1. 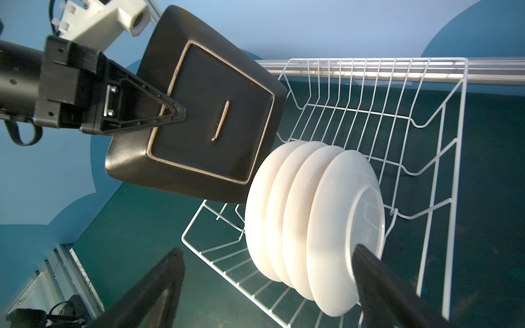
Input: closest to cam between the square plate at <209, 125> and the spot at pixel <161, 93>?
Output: Between the square plate at <209, 125> and the spot at pixel <161, 93>, the one more in the foreground is the spot at pixel <161, 93>.
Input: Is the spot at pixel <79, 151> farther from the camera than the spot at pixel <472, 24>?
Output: Yes.
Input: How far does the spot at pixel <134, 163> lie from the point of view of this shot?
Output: The camera sees the spot at pixel <134, 163> at a depth of 195 millimetres.
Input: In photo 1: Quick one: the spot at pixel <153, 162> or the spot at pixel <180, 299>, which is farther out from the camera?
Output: Of the spot at pixel <180, 299> and the spot at pixel <153, 162>, the more distant from the viewpoint is the spot at pixel <180, 299>.
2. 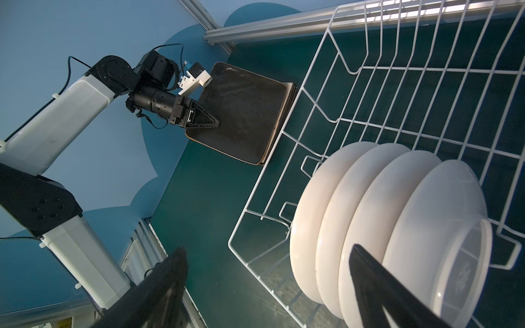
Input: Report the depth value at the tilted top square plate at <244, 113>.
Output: From the viewpoint of this photo, the tilted top square plate at <244, 113> is 447 millimetres away.
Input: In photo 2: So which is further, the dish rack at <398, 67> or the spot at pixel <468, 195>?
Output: Comparing how far the dish rack at <398, 67> and the spot at pixel <468, 195> are from the camera, the farther is the dish rack at <398, 67>.
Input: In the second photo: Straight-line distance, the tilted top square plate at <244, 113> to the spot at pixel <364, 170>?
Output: The estimated distance from the spot at pixel <364, 170> to the tilted top square plate at <244, 113> is 323 millimetres.
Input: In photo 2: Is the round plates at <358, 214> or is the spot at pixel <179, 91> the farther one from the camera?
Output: Depth comparison of the round plates at <358, 214> and the spot at pixel <179, 91>: the farther is the spot at pixel <179, 91>.
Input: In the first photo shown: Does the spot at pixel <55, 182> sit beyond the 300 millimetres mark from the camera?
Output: Yes.
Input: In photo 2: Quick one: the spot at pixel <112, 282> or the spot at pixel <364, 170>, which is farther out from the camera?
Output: Depth comparison of the spot at pixel <364, 170> and the spot at pixel <112, 282>: the farther is the spot at pixel <112, 282>.
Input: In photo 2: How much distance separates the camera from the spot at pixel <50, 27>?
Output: Judging by eye, the spot at pixel <50, 27> is 438 millimetres from the camera.
